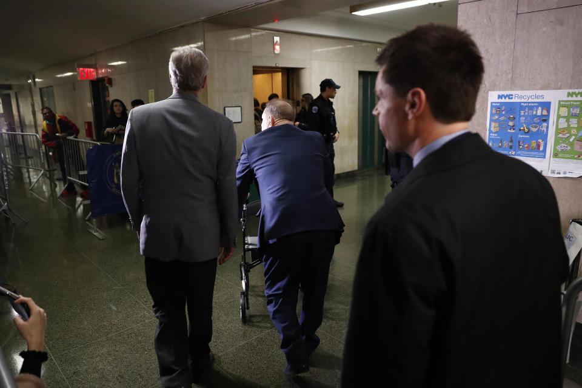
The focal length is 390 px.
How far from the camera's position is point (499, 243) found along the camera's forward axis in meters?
0.87

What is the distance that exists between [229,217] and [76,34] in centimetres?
769

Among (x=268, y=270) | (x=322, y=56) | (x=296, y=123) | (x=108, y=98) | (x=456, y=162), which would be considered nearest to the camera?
(x=456, y=162)

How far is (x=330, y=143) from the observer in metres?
6.45

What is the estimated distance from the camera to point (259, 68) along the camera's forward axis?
851 centimetres

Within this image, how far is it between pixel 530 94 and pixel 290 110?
72.6 inches

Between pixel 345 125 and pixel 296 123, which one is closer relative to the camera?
pixel 296 123

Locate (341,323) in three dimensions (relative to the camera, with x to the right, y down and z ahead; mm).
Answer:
(413, 1056, 3166)

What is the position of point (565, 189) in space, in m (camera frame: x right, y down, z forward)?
(2.05, -0.03, 2.90)

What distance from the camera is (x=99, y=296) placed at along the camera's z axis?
366 cm

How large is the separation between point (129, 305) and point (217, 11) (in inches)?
172

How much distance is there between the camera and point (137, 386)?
8.11 ft

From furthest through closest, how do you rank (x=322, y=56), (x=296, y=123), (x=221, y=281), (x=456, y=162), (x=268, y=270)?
1. (x=322, y=56)
2. (x=296, y=123)
3. (x=221, y=281)
4. (x=268, y=270)
5. (x=456, y=162)

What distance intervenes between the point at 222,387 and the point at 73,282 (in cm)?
233

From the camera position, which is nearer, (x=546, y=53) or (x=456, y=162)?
(x=456, y=162)

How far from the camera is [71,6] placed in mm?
5762

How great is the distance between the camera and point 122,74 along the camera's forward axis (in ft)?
28.7

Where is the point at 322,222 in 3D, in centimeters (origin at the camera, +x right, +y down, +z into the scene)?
(20, 18, 241)

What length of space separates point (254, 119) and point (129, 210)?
6152mm

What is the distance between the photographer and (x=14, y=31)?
7793 mm

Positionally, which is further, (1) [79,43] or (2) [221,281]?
(1) [79,43]

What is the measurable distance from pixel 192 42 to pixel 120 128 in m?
1.89

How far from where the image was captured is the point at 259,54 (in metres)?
7.64
